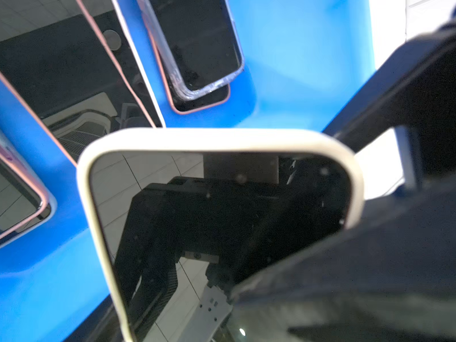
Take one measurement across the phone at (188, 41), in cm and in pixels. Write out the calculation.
Real size: about 7.5 cm
Edges: (159, 51), (234, 27)
Size in the image = sqrt((234 - 159)^2 + (51 - 27)^2) = 79 px
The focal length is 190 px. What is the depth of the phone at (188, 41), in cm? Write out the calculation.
Depth = focal length * real size / size in the image = 190 * 7.5 / 79 = 18.0 cm
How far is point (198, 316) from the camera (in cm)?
6.9
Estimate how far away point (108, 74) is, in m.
0.152
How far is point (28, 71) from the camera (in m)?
0.132
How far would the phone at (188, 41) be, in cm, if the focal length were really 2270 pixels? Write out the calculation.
Depth = focal length * real size / size in the image = 2270 * 7.5 / 79 = 215.5 cm
